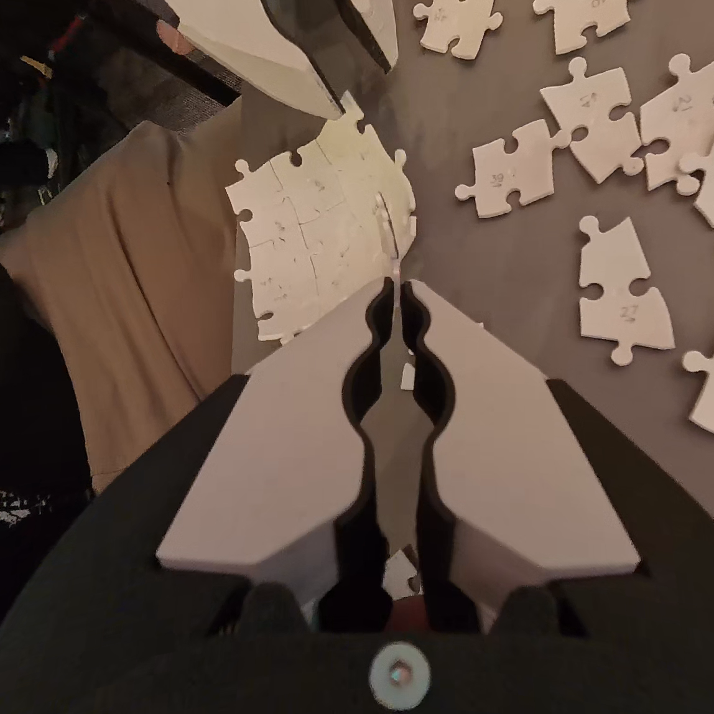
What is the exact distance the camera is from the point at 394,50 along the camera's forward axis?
6.71 inches

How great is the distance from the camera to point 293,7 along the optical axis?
0.793 feet

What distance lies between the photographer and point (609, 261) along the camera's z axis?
0.145 m

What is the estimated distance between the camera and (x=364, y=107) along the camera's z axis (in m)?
0.210

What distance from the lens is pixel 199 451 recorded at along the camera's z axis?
82mm

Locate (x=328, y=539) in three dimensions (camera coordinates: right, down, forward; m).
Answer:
(-0.003, 0.025, 0.070)

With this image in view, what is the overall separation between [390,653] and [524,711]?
0.045 ft

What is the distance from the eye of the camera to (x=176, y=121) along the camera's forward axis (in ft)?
4.991

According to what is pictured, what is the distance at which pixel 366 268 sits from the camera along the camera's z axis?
183 millimetres

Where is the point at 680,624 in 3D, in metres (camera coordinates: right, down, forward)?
(0.038, 0.031, 0.057)

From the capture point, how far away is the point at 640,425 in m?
0.139

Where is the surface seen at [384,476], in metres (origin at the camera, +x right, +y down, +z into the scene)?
(0.012, 0.044, 0.189)

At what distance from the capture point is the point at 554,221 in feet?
0.519
